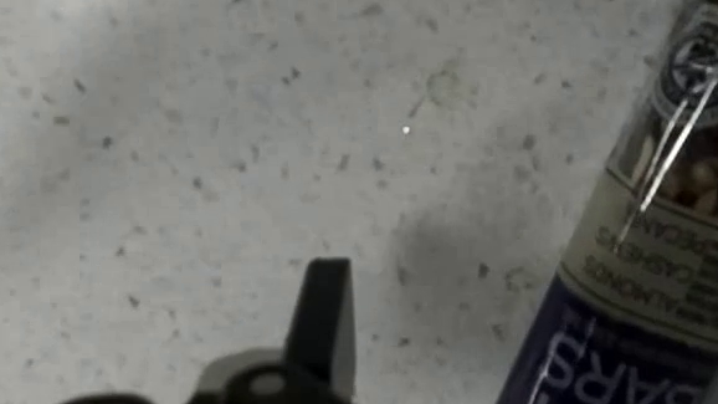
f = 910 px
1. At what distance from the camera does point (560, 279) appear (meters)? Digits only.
0.171
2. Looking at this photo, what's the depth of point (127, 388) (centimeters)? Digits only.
20.5
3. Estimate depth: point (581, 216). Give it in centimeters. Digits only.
17.2
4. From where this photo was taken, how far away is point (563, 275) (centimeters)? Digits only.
17.0
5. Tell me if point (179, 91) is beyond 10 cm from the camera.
Yes
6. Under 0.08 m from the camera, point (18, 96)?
No
